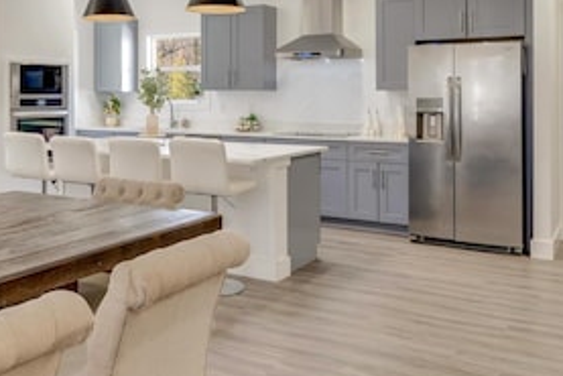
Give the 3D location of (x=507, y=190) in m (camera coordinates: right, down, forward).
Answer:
(1.83, -0.02, 5.51)

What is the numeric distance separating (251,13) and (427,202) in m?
2.79

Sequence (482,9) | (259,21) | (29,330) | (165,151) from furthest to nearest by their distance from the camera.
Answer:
(259,21)
(482,9)
(165,151)
(29,330)

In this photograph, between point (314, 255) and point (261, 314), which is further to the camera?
point (314, 255)

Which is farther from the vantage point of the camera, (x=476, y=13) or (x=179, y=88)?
(x=179, y=88)

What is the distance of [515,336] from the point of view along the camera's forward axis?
146 inches

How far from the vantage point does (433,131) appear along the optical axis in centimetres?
579

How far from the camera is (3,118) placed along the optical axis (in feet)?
19.6

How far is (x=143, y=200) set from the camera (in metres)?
2.96

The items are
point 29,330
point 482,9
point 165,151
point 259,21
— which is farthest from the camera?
point 259,21

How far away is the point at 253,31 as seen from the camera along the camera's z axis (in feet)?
22.5

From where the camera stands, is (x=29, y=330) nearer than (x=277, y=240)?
Yes

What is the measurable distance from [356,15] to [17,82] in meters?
3.58

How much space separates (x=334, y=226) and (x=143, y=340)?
4977 mm

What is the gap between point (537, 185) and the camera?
539 cm

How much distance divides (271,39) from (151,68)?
5.96 feet

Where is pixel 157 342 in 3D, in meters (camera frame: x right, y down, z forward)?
(-0.31, 0.38, 1.63)

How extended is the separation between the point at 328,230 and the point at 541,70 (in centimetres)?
238

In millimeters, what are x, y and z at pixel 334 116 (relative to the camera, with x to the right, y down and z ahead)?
(554, -789, 6913)

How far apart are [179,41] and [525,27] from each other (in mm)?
3960

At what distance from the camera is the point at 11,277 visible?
167 cm

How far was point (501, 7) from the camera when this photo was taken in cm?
569

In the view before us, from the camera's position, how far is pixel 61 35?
21.6 ft
